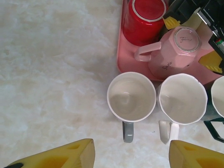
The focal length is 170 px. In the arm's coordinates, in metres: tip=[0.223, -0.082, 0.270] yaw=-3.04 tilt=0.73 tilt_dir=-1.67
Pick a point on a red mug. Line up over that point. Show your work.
Red mug: pixel (144, 17)
Spot straight below the gripper: (109, 134)
Gap right in the picture ≈ 0.054 m
Gap up in the picture ≈ 0.220 m
Picture right, in the arm's axes = (cos(yaw), sin(yaw)) = (cos(-3.04), sin(-3.04)) = (-0.995, -0.101)
Picture up, in the arm's axes = (-sin(yaw), cos(yaw)) = (0.101, -0.995)
Move = gap right · picture right + gap up · picture up = 0.054 · (-0.995, -0.101) + 0.220 · (0.101, -0.995) = (-0.032, -0.224) m
Goal = tip + move = (0.223, -0.082) + (-0.032, -0.224) = (0.191, -0.306) m
Distance to move = √((-0.032)² + (-0.224)²) = 0.226 m
Lined up already (within 0.02 m)? 0.226 ≥ 0.02, so no
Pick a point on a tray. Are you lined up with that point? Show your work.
Tray: pixel (125, 65)
Spot straight below the gripper: (109, 134)
Gap right in the picture ≈ 0.031 m
Gap up in the picture ≈ 0.154 m
Picture right, in the arm's axes = (cos(yaw), sin(yaw)) = (cos(-3.04), sin(-3.04)) = (-0.995, -0.101)
Picture up, in the arm's axes = (-sin(yaw), cos(yaw)) = (0.101, -0.995)
Move = gap right · picture right + gap up · picture up = 0.031 · (-0.995, -0.101) + 0.154 · (0.101, -0.995) = (-0.015, -0.156) m
Goal = tip + move = (0.223, -0.082) + (-0.015, -0.156) = (0.208, -0.238) m
Distance to move = √((-0.015)² + (-0.156)²) = 0.157 m
Lined up (within 0.02 m)? 0.157 ≥ 0.02, so no
